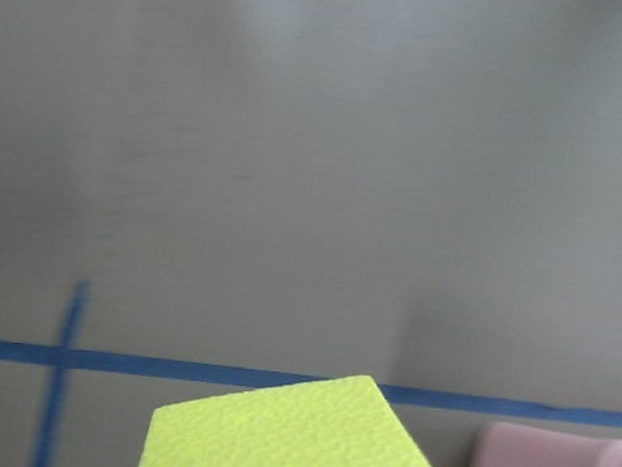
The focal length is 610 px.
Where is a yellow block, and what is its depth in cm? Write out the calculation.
Location: (307, 455)
Opposite edges: (143, 453), (421, 453)
Size in the image = 421 − 143 = 278 px
True size ≈ 5.4 cm
Depth = focal length × true size ÷ size in the image = 610 × 5.4 ÷ 278 = 11.8 cm
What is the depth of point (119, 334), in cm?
30.5
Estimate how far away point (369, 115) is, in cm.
35.0
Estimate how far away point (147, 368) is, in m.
0.306
